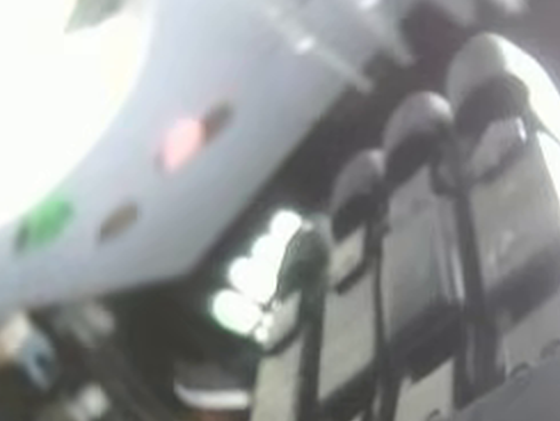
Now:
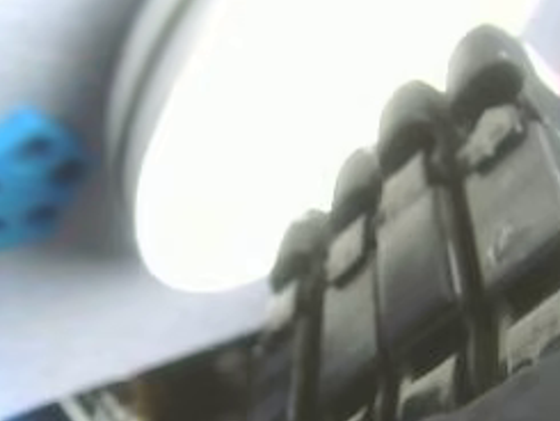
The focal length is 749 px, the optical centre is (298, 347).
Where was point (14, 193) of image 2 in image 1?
out of view
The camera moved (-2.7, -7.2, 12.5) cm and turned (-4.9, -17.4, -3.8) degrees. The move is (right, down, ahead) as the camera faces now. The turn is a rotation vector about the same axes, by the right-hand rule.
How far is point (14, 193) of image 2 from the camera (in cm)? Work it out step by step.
Match in image 1: out of view, so can't triangulate
Depth by eye ≈ 22.0 cm
